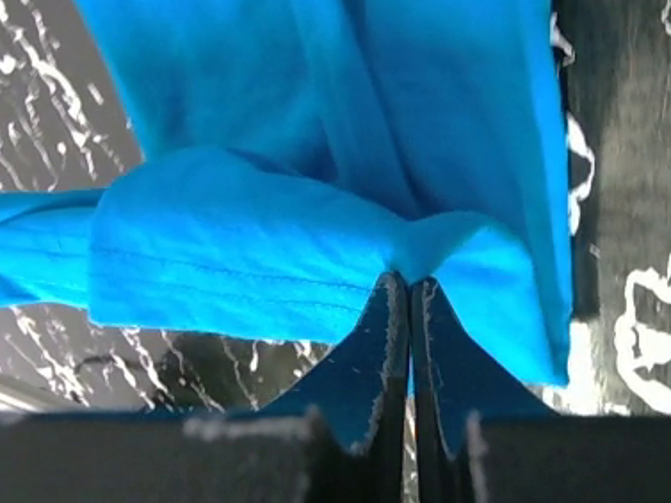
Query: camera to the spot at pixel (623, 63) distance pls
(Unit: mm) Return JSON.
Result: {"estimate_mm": 184}
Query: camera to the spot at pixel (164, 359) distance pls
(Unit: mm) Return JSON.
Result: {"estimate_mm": 472}
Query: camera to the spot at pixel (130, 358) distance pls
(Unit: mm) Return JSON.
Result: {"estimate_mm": 499}
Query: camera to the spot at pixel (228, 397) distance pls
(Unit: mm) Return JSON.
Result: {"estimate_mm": 455}
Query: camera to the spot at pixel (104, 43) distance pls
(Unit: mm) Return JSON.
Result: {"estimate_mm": 282}
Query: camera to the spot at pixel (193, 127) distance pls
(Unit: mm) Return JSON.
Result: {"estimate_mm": 289}
